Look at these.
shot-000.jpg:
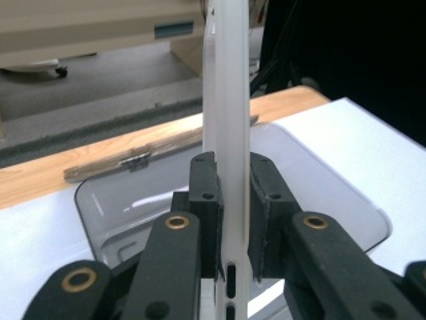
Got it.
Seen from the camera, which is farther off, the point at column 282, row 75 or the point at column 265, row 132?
point at column 282, row 75
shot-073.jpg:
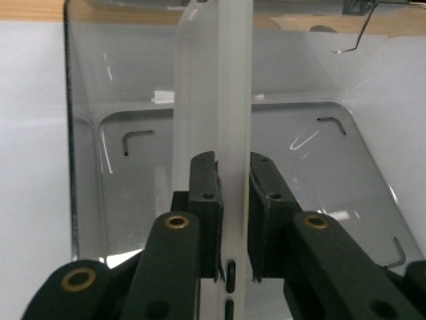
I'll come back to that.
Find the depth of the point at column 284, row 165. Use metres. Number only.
0.23
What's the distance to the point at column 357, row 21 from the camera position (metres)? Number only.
0.19
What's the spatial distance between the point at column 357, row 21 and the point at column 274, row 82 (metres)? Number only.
0.07
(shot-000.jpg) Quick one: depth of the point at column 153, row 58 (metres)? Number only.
1.99
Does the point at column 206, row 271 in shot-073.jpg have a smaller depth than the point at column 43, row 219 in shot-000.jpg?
Yes.
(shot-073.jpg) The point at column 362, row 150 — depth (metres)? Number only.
0.26
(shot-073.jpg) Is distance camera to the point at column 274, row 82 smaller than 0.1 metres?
No.
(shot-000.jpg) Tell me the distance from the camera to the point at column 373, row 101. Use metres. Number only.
1.29
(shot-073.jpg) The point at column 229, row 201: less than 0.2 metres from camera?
Yes.
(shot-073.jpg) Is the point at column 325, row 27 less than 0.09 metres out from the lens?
No.
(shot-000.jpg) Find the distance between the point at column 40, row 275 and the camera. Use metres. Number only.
0.28
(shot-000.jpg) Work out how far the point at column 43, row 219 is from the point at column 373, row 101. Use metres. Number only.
1.35
